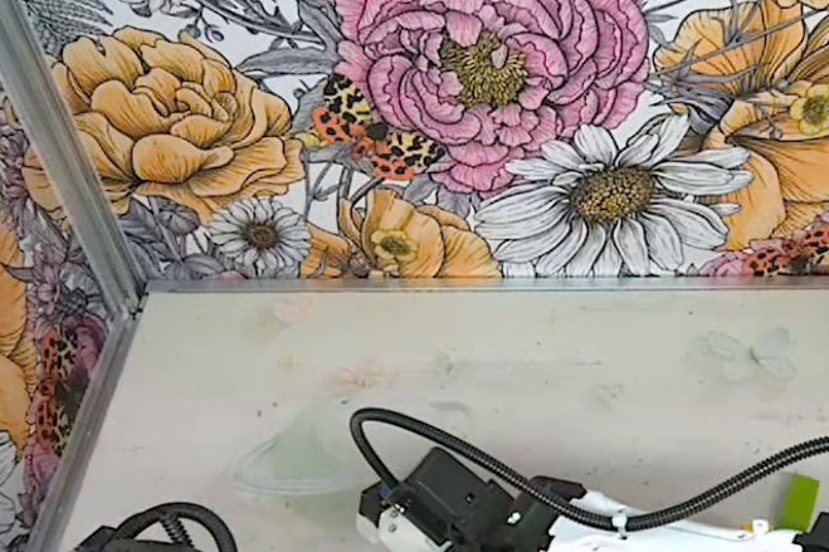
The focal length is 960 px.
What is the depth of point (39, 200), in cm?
107.7
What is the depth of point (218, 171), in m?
1.141
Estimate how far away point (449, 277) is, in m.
1.271
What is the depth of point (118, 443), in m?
1.083
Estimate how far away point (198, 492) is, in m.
1.043
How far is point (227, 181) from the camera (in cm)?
114.8
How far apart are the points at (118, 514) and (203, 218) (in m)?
0.387
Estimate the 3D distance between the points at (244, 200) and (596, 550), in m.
0.750
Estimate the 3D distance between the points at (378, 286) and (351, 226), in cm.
9.9
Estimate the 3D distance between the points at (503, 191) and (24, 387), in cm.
58.4
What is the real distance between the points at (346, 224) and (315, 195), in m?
0.058
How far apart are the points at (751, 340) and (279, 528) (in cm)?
60.5
